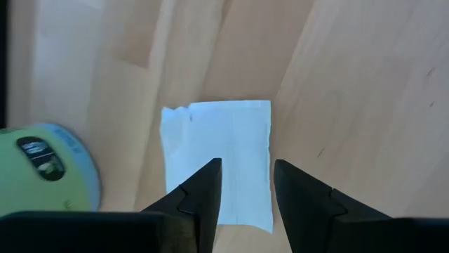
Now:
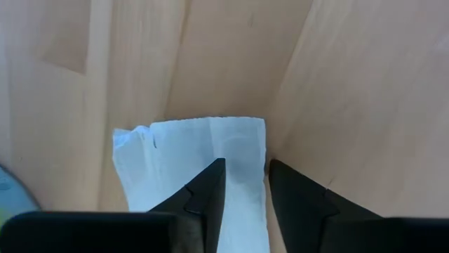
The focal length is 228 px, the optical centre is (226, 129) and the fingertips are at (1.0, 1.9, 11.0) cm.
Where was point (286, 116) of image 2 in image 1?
[286, 99]
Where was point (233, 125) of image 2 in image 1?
[248, 107]
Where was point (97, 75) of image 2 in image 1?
[155, 69]
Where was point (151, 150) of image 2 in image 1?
[188, 124]
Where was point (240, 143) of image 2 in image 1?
[252, 118]
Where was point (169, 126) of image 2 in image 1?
[202, 106]
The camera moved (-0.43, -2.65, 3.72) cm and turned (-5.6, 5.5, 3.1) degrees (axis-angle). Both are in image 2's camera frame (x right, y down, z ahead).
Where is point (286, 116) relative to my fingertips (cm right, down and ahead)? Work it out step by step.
Match in image 1: (286, 99)
Lens distortion: small
Corrected for the turn = (286, 99) rotated by (5.6, -5.5, -3.1) degrees = (262, 74)
Parallax in y = 74 - 116 = -42 px
Pixels from centre = 74 - 129 = -55 px
Depth = (focal length · move down - pixels from centre · move ahead) / parallax = (228 · (-2.65) - (-55) · 3.72) / (-42) = (-604.2 - (-204.6)) / (-42) = -399.6 / (-42) = 9.5 cm
Right of the camera = (x - centre x) · depth / focal length = (286 - 226) · 9.5 / 228 = 2.5 cm
Down from the camera = (y - centre y) · depth / focal length = (116 - 129) · 9.5 / 228 = -0.5 cm
Offset = (right, down, depth) - fingertips = (2.5, -0.5, 9.5) - (1.0, 1.9, 11.0) = (1.5, -2.4, -1.5) cm
Is that point where the fingertips would close? no
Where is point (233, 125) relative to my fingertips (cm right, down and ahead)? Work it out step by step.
Match in image 1: (248, 107)
Lens distortion: small
Corrected for the turn = (248, 107) rotated by (5.6, -5.5, -3.1) degrees = (224, 84)
Parallax in y = 84 - 125 = -41 px
Pixels from centre = 84 - 129 = -45 px
Depth = (focal length · move down - pixels from centre · move ahead) / parallax = (228 · (-2.65) - (-45) · 3.72) / (-41) = (-604.2 - (-167.4)) / (-41) = -436.8 / (-41) = 10.7 cm
Right of the camera = (x - centre x) · depth / focal length = (233 - 226) · 10.7 / 228 = 0.3 cm
Down from the camera = (y - centre y) · depth / focal length = (125 - 129) · 10.7 / 228 = -0.2 cm
Offset = (right, down, depth) - fingertips = (0.3, -0.2, 10.7) - (1.0, 1.9, 11.0) = (-0.7, -2.1, -0.3) cm
Is that point where the fingertips would close? no
